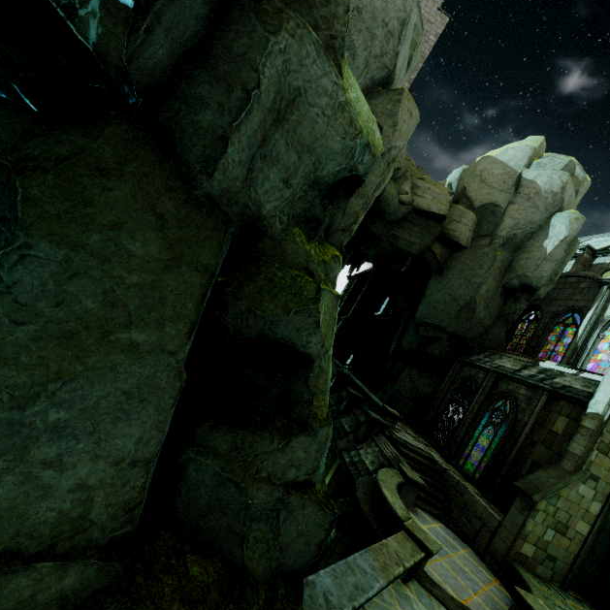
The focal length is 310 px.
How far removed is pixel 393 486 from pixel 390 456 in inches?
137

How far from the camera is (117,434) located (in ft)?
10.7

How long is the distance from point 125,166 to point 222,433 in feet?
11.7

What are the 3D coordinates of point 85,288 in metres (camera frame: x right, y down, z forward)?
(-2.19, -0.17, 3.11)

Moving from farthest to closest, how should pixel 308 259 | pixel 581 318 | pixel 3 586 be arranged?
pixel 581 318
pixel 308 259
pixel 3 586

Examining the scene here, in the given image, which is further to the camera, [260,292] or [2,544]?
[260,292]

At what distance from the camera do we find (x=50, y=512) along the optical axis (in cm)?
299

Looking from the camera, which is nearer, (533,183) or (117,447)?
(117,447)

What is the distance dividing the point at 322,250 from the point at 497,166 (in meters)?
23.0

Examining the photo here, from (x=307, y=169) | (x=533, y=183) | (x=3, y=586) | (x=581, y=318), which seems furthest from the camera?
(x=533, y=183)

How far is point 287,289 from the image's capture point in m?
4.70

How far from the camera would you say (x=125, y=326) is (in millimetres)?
3282

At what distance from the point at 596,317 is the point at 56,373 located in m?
24.5

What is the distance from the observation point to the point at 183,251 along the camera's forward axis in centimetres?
374

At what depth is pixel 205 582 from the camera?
142 inches

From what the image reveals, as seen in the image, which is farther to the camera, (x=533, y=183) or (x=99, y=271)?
(x=533, y=183)

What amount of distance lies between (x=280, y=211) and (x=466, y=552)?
14079 millimetres

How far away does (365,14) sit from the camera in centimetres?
877

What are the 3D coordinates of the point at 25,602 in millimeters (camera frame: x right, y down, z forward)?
(-2452, 2610, 2747)

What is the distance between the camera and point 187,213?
3.84 m

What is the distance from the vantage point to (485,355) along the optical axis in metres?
20.1

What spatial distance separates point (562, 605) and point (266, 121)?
16.2 metres

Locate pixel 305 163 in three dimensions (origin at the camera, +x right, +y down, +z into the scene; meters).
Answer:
(0.01, -2.34, 5.11)
